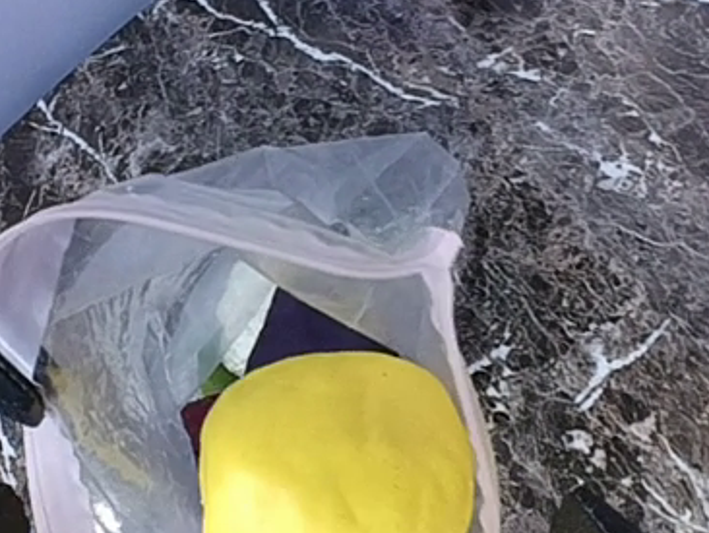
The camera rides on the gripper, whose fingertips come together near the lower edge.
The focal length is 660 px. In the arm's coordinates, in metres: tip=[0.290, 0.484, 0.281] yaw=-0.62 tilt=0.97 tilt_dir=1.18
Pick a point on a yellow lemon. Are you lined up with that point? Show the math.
Yellow lemon: pixel (338, 456)
Going straight down, the gripper lands at: (361, 526)
Gap right in the picture ≈ -0.004 m
Gap up in the picture ≈ 0.016 m
Picture right, in the arm's axes = (cos(yaw), sin(yaw)) = (cos(-0.62), sin(-0.62)) = (0.814, -0.581)
Picture up, in the arm's axes = (-sin(yaw), cos(yaw)) = (0.581, 0.814)
Move = gap right × picture right + gap up × picture up = -0.004 × (0.814, -0.581) + 0.016 × (0.581, 0.814) = (0.006, 0.015) m
Goal = tip + move = (0.290, 0.484) + (0.006, 0.015) = (0.296, 0.499) m
Distance to move = √(0.006² + 0.015²) = 0.016 m
Lined up (within 0.02 m)? 0.016 < 0.02, so yes
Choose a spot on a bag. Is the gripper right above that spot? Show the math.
Bag: pixel (119, 295)
Going straight down, the gripper lands at: (361, 526)
Gap right in the picture ≈ -0.036 m
Gap up in the picture ≈ 0.043 m
Picture right, in the arm's axes = (cos(yaw), sin(yaw)) = (cos(-0.62), sin(-0.62)) = (0.814, -0.581)
Picture up, in the arm's axes = (-sin(yaw), cos(yaw)) = (0.581, 0.814)
Move = gap right × picture right + gap up × picture up = -0.036 × (0.814, -0.581) + 0.043 × (0.581, 0.814) = (-0.004, 0.056) m
Goal = tip + move = (0.290, 0.484) + (-0.004, 0.056) = (0.286, 0.540) m
Distance to move = √((-0.004)² + 0.056²) = 0.056 m
Lined up (within 0.02 m)? 0.056 ≥ 0.02, so no
